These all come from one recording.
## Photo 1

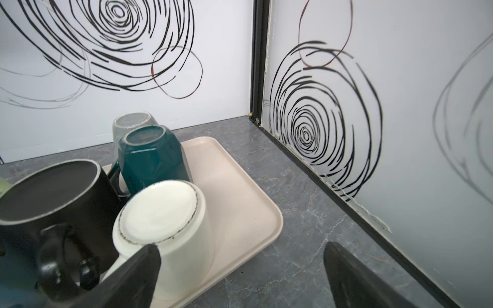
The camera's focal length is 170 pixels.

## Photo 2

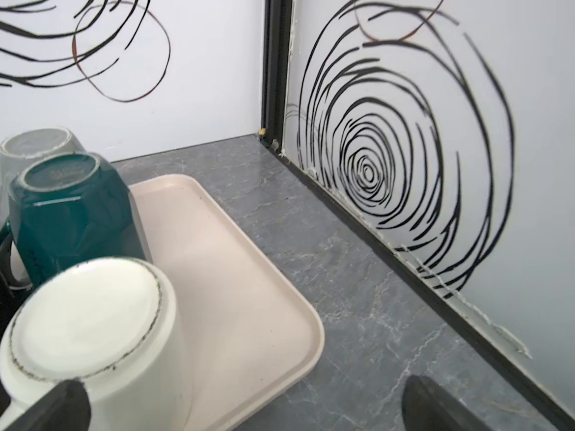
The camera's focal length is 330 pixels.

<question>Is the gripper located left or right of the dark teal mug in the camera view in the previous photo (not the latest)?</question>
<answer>right</answer>
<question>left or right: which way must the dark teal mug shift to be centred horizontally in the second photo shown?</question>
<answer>right</answer>
